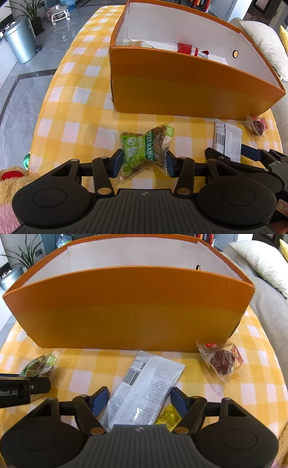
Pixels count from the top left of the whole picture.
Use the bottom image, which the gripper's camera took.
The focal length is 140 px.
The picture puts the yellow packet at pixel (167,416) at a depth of 122 mm.
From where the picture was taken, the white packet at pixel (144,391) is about 134 mm away.
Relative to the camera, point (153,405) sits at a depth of 126 mm.
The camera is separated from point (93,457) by 38 mm.
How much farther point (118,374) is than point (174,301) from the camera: 49 mm.
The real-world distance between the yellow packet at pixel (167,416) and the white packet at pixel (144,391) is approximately 33 mm.
